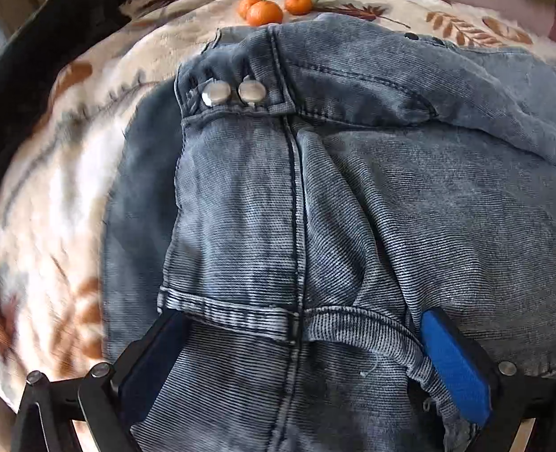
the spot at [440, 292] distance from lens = 90 mm
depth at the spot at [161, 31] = 229 mm
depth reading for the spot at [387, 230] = 104 mm
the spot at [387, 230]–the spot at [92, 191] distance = 178 mm
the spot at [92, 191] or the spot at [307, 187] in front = The spot at [307, 187]
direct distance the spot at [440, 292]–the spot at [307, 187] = 70 mm
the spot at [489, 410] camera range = 43 mm
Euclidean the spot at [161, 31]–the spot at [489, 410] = 375 mm
